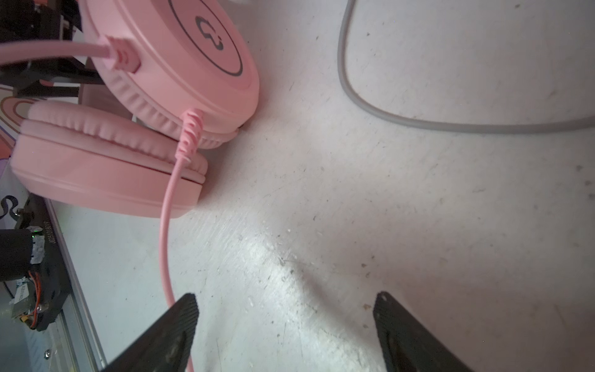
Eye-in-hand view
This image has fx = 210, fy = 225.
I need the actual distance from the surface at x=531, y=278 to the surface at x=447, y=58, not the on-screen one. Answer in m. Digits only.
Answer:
0.107
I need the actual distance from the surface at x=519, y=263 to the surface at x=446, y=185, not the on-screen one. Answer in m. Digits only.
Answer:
0.041
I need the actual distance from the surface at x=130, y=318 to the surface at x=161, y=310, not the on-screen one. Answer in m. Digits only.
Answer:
0.048
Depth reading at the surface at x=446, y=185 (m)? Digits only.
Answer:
0.107
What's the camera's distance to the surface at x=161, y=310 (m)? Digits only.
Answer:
0.185
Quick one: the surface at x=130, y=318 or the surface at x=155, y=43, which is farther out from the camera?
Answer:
surface at x=130, y=318
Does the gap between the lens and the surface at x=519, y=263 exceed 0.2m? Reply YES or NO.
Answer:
NO
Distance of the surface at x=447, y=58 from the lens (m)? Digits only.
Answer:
0.115
